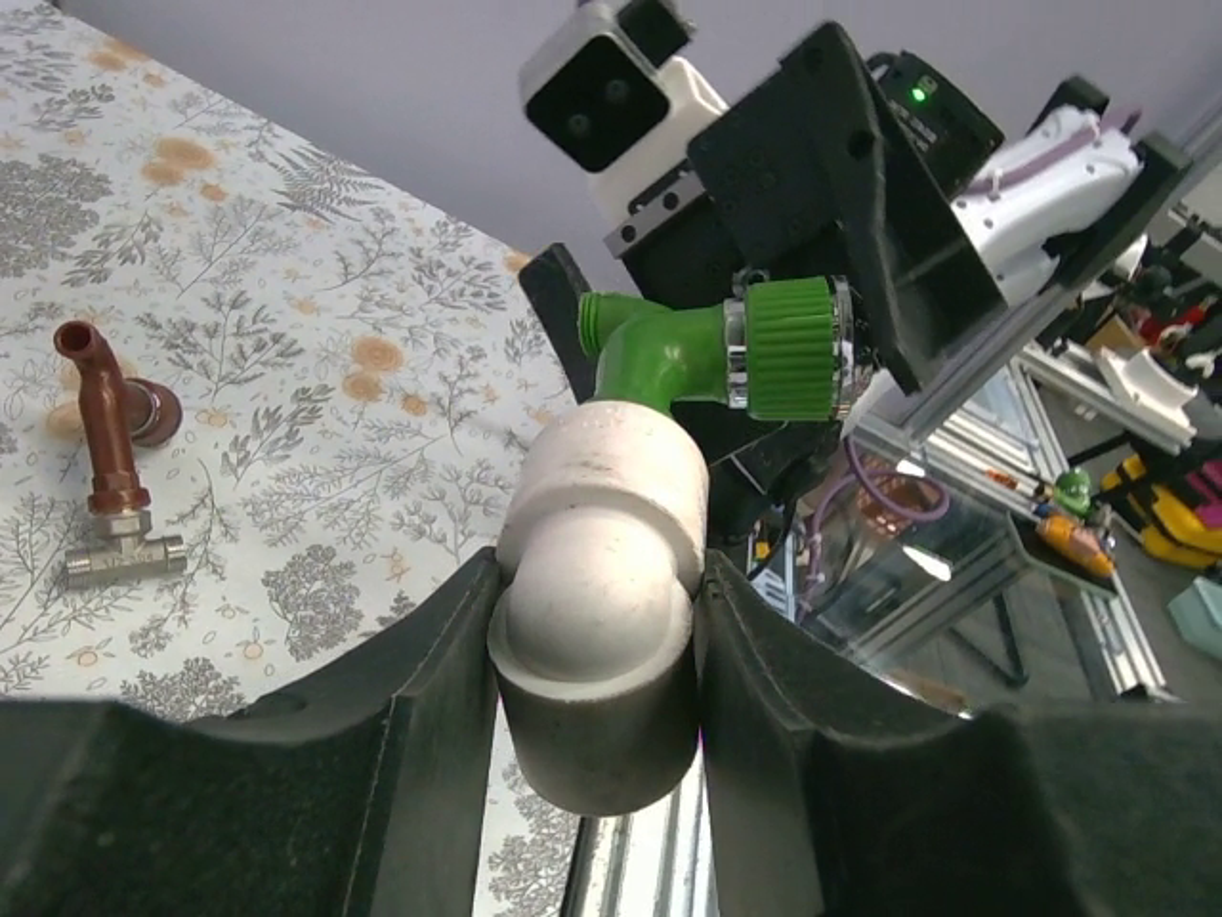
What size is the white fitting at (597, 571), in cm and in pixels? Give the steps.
Actual size ≈ 7.2 cm
Edge pixels: (585, 812), (607, 402)
Size in pixels = sqrt((607 - 585)^2 + (812 - 402)^2) = 411 px
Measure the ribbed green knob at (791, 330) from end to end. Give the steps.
Actual size ≈ 3.5 cm
Edge pixels: (791, 281), (791, 419)
Size in pixels = 419 - 281 = 138 px
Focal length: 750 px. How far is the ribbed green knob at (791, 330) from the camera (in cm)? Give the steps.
Depth = focal length * actual size / size in pixels = 750 * 3.5 / 138 = 19.0 cm
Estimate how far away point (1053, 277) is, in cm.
51.7
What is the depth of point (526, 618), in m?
0.112
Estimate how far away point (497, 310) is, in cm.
68.0
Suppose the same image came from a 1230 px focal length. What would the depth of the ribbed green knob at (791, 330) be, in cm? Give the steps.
Depth = focal length * actual size / size in pixels = 1230 * 3.5 / 138 = 31.2 cm
